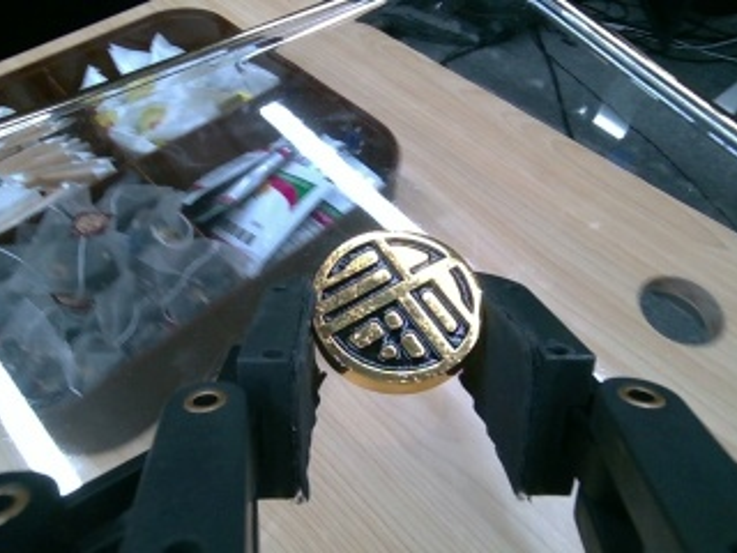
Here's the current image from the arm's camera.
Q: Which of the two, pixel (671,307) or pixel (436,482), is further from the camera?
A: pixel (671,307)
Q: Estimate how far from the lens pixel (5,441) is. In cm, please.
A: 25.3 cm
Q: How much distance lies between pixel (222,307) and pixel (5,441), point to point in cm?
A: 14.1 cm
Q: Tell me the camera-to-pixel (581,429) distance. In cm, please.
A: 7.1 cm
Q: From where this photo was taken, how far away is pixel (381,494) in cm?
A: 24.7 cm
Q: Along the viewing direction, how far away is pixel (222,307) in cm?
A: 23.7 cm
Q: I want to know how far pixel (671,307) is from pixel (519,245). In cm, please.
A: 9.8 cm
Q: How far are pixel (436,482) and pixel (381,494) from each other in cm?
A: 2.8 cm
